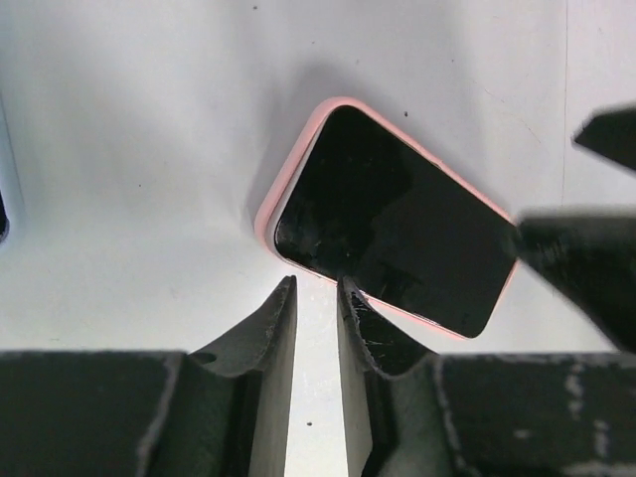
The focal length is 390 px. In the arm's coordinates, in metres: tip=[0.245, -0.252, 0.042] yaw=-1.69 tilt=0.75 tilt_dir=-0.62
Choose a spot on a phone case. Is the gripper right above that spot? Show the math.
Phone case: pixel (268, 216)
Where the gripper would land: (296, 271)
Offset right in the picture ≈ -0.009 m
Offset up in the picture ≈ 0.024 m
Picture right, in the arm's axes = (cos(yaw), sin(yaw)) = (cos(-1.69), sin(-1.69)) = (-0.119, -0.993)
Picture up, in the arm's axes = (-sin(yaw), cos(yaw)) = (0.993, -0.119)
Move = offset right × picture right + offset up × picture up = -0.009 × (-0.119, -0.993) + 0.024 × (0.993, -0.119) = (0.025, 0.006) m
Goal = tip + move = (0.245, -0.252) + (0.025, 0.006) = (0.270, -0.246) m
Distance to move = √(0.025² + 0.006²) = 0.026 m
Lined up (within 0.02 m)? 0.026 ≥ 0.02, so no
